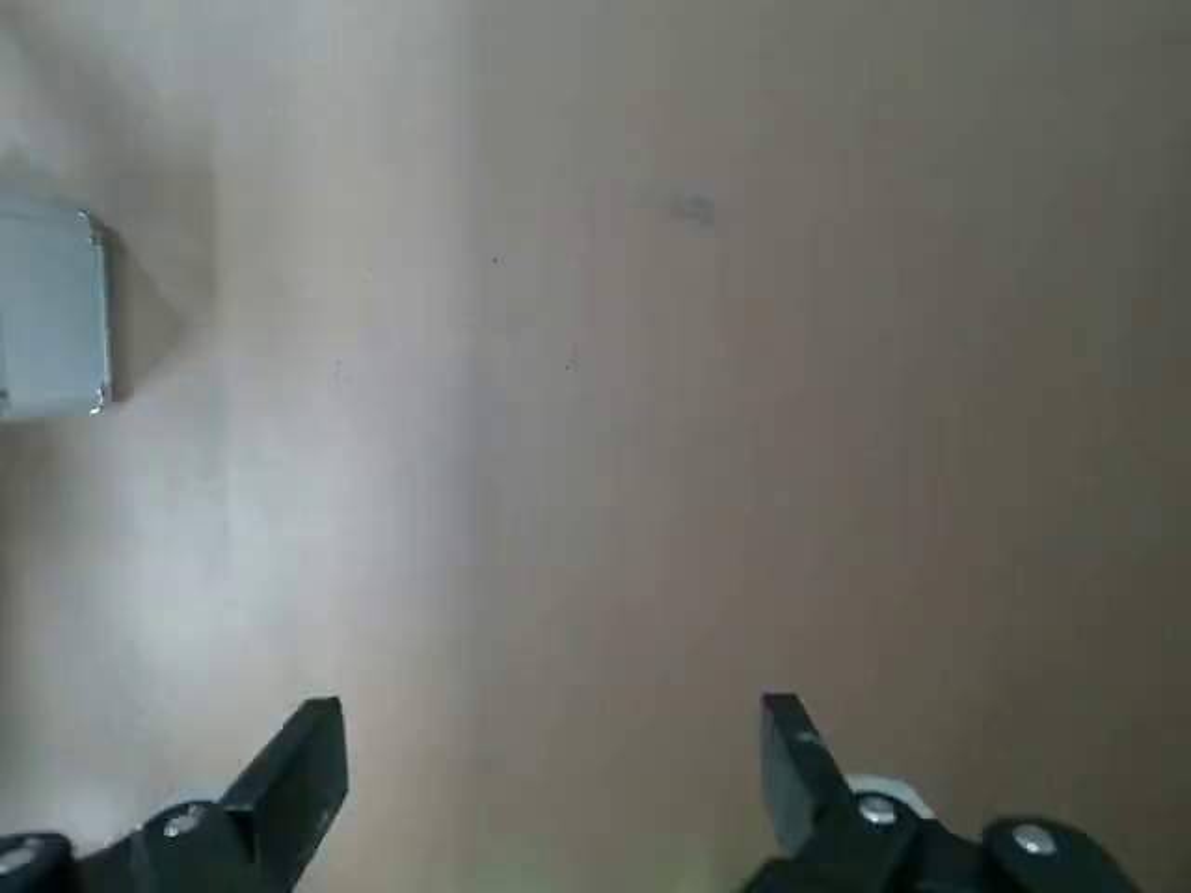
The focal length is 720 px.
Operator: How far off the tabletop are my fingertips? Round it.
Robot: 45 centimeters
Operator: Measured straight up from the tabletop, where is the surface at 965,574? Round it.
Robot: 0 centimeters
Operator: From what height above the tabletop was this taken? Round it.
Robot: 59 centimeters
